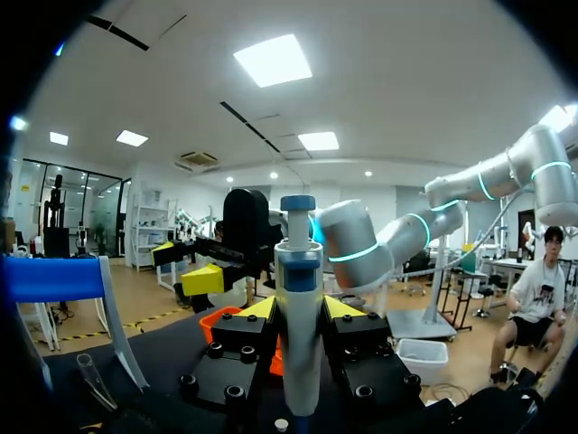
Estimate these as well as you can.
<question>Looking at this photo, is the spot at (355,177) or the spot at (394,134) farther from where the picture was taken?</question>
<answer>spot at (355,177)</answer>
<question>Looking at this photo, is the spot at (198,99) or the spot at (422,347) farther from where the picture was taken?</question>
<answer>spot at (198,99)</answer>
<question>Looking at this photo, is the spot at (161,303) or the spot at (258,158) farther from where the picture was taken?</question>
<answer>spot at (258,158)</answer>
